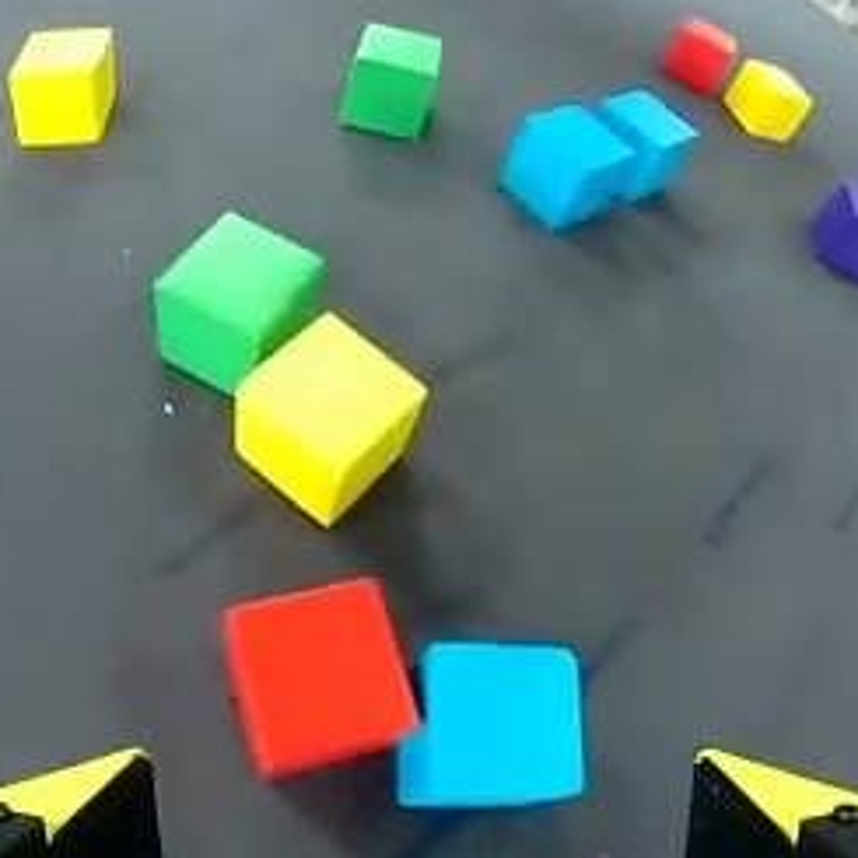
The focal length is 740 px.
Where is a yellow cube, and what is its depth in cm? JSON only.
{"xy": [330, 407], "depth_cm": 15.3}
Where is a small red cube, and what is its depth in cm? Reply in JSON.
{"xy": [313, 660], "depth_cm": 12.9}
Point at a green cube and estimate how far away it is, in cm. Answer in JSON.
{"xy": [243, 285], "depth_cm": 16.1}
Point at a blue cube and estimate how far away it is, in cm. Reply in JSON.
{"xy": [502, 705], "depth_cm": 13.4}
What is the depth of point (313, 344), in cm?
15.8
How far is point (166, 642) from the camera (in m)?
0.151
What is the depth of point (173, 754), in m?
0.142
